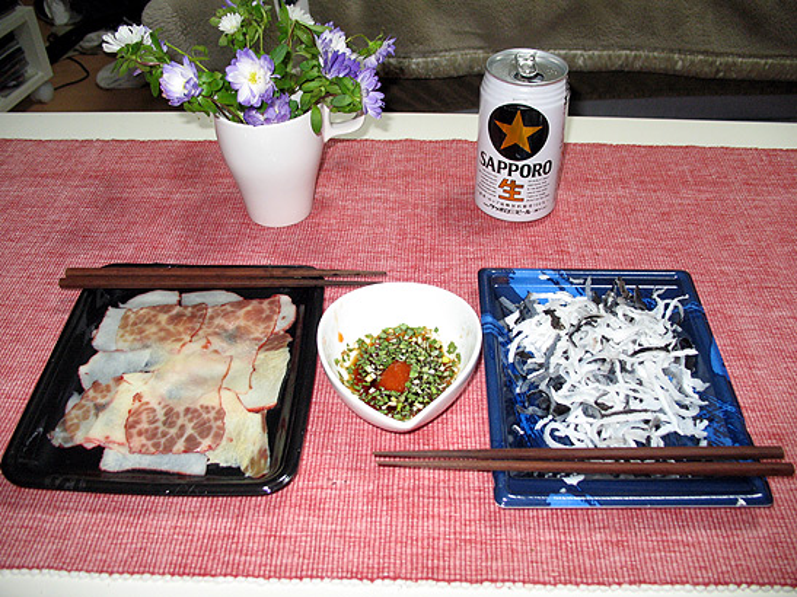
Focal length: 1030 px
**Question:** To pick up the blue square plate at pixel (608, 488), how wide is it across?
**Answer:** 0.16m

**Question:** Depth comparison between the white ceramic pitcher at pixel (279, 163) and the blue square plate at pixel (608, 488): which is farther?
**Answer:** The white ceramic pitcher

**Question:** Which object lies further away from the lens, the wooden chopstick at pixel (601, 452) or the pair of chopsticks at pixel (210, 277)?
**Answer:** The pair of chopsticks

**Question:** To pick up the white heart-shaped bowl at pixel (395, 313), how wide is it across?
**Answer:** 0.10m

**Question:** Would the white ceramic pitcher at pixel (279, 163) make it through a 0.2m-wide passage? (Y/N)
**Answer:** Y

